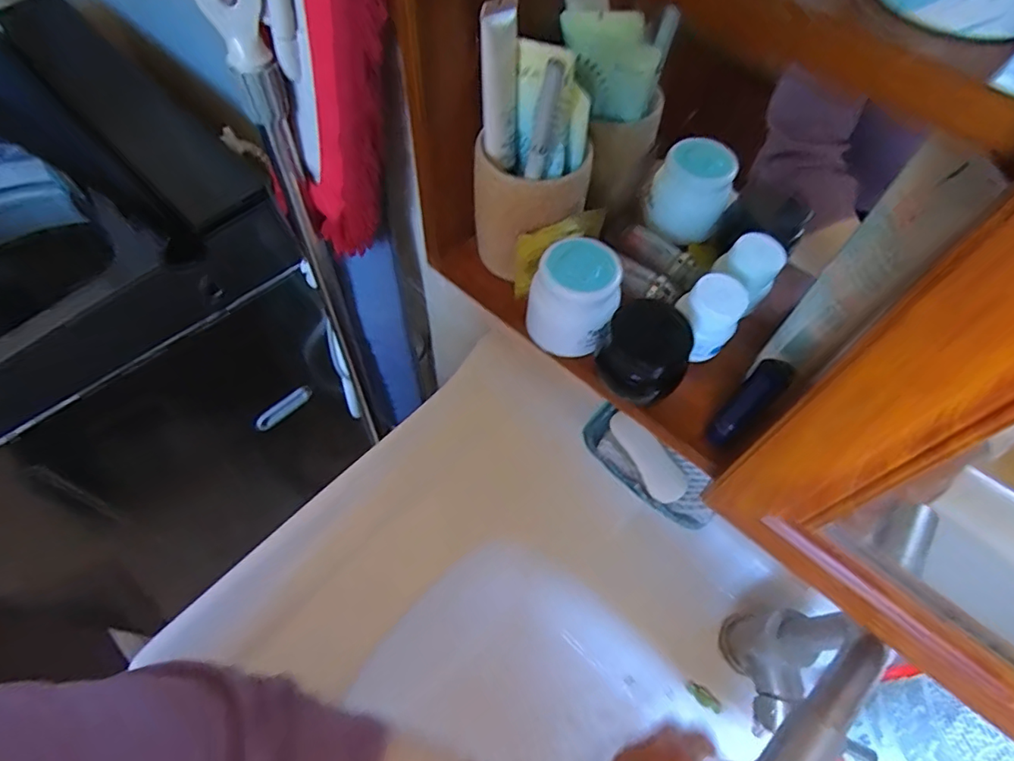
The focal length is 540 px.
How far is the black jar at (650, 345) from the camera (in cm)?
32.8
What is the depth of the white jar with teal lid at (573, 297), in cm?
34.5
